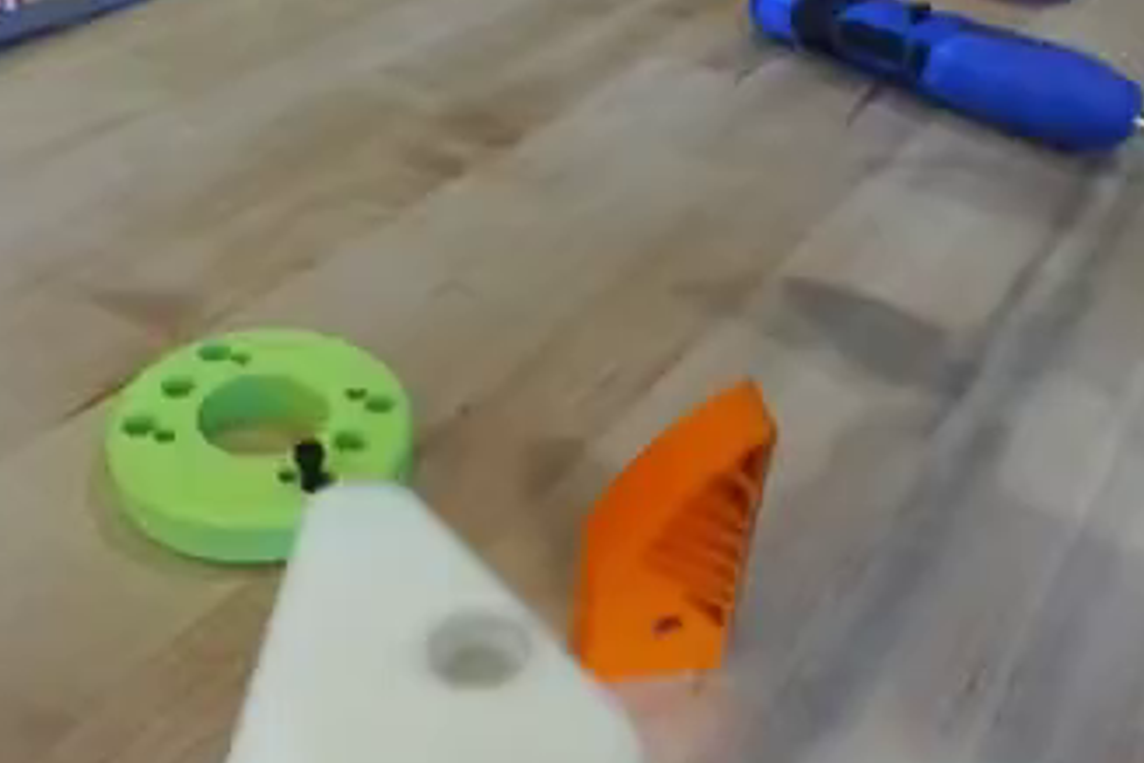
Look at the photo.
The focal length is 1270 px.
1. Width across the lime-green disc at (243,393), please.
It measures about 8.6 centimeters.
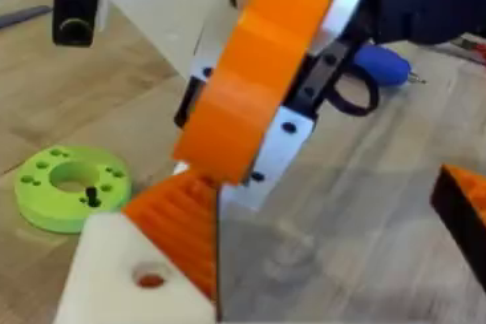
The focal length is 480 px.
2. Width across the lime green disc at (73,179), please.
It measures about 8.6 centimeters.
